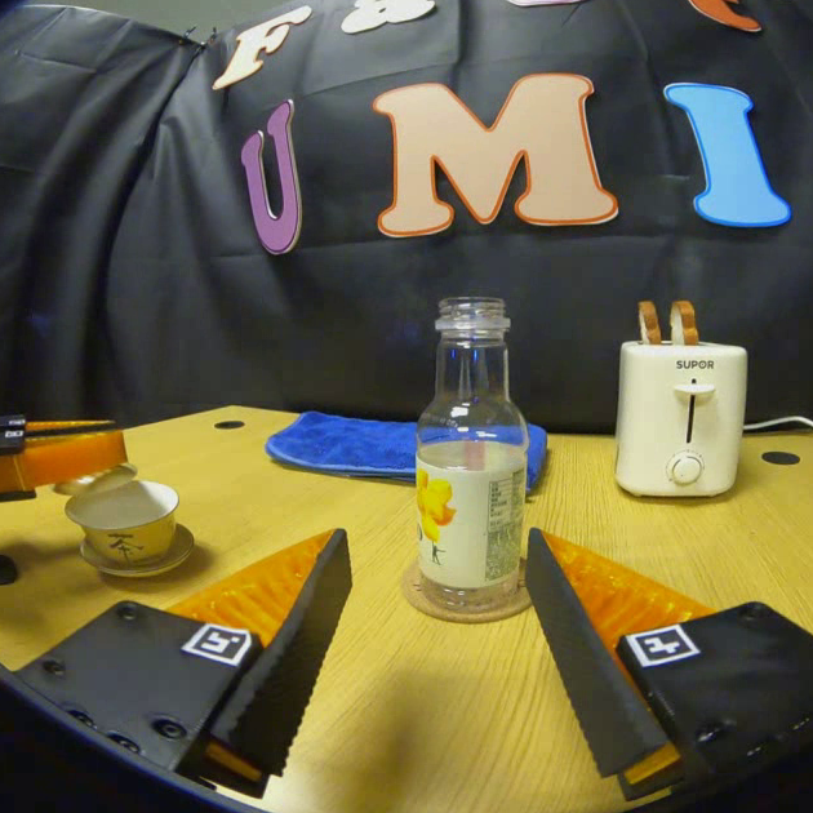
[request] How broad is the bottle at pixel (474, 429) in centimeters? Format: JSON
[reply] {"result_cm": 5.1}
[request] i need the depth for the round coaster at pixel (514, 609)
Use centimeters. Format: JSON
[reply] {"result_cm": 19.5}
